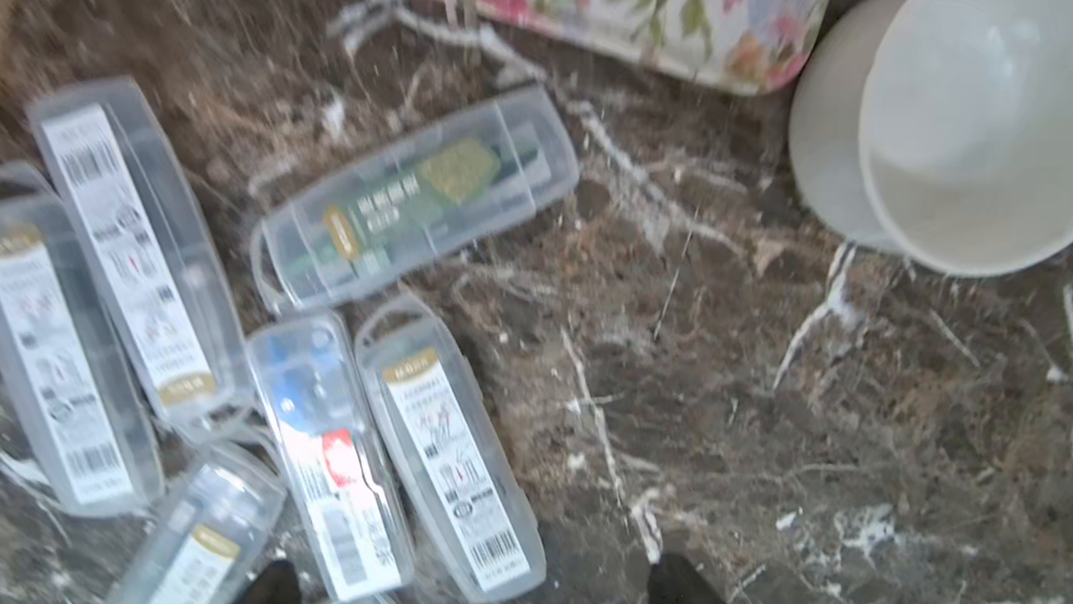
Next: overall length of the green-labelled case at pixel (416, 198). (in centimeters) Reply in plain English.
At full length, the green-labelled case at pixel (416, 198) measures close to 14.4 centimetres.

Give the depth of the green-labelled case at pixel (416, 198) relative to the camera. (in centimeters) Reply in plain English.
The z-distance from the camera to the green-labelled case at pixel (416, 198) is 21.4 centimetres.

